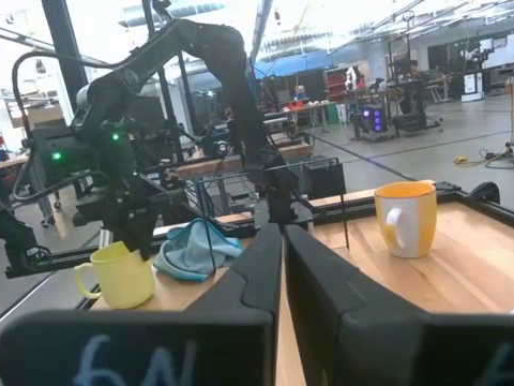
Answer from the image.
Query: Which way must the camera pan, left or right, for the cup to leave the frame without ever passing the middle?
Result: left
Query: Which side edge of the frame is the cup closest to: right or left?
Result: right
